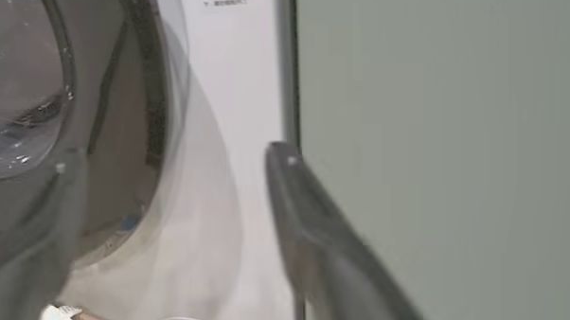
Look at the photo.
- Distance of pixel (209, 208) from camera < 86cm?
- Yes
- Calculate the distance from pixel (241, 9) to pixel (489, 181).
- 21.2cm
- Depth of pixel (500, 9) from the viewer?
- 28.9cm
- Compute the norm of the vector from pixel (500, 9) to pixel (2, 210).
- 44.6cm
- Please estimate how far pixel (209, 208) lies from pixel (115, 202).
- 8.8cm
- Camera-to-pixel (2, 210) range?
- 42.3cm
- I'd like the distance from the camera to pixel (241, 9).
- 29.7cm
